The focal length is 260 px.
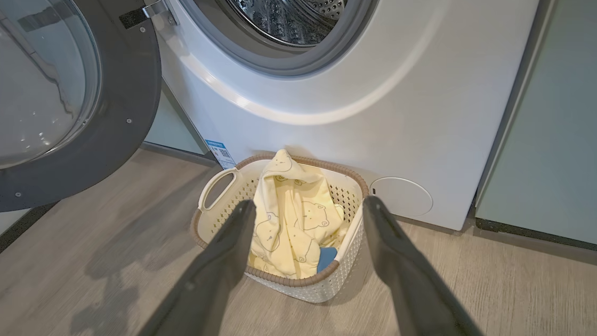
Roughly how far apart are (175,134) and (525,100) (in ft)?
2.578

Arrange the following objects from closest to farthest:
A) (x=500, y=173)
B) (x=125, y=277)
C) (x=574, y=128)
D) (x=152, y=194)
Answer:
1. (x=574, y=128)
2. (x=500, y=173)
3. (x=125, y=277)
4. (x=152, y=194)

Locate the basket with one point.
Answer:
[220, 183]

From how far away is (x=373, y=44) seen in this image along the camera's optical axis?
317 millimetres

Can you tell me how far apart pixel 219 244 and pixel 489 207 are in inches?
17.67

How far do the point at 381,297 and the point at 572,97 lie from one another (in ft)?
1.276

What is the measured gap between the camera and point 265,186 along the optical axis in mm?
456

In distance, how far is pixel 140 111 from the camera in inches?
18.33

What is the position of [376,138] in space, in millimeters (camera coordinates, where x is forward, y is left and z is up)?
(404, -123, 45)

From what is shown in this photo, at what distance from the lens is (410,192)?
0.454 m

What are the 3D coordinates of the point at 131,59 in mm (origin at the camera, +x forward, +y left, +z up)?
(419, 263, 172)

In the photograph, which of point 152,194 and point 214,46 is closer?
point 214,46

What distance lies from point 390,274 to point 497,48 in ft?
0.908

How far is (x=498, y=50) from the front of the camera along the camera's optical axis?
0.243 m

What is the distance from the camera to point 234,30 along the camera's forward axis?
0.433 meters

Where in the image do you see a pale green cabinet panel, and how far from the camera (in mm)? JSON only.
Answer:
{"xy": [582, 114], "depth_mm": 240}

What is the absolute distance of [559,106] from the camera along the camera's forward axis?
0.246 m

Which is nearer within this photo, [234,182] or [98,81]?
[98,81]

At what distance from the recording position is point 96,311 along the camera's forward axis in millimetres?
597
